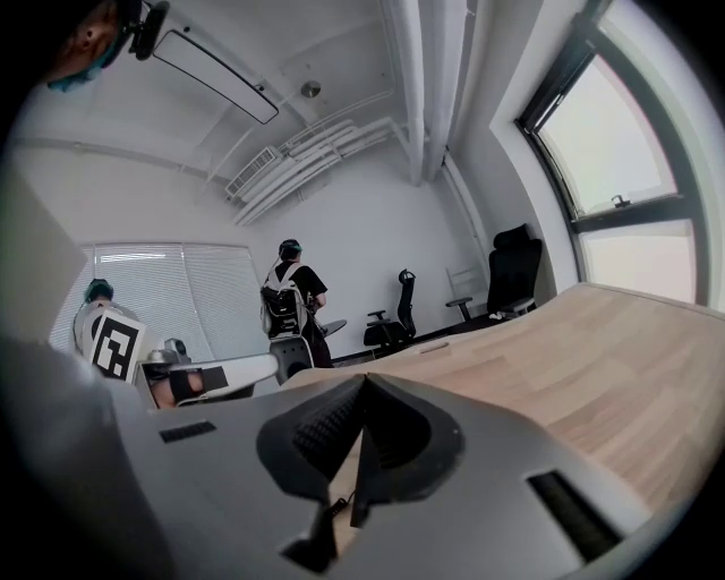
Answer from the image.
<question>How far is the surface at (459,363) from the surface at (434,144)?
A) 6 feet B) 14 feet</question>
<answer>A</answer>
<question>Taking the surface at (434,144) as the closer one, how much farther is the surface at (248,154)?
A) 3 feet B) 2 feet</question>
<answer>B</answer>
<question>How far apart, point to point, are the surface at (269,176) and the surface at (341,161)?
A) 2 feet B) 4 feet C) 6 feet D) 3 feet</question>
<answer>B</answer>
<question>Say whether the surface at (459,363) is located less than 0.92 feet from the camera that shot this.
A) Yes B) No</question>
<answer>B</answer>
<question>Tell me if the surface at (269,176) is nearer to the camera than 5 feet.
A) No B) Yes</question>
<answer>A</answer>
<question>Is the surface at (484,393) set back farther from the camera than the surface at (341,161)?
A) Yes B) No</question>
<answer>B</answer>
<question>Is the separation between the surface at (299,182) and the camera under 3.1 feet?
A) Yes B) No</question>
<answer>B</answer>
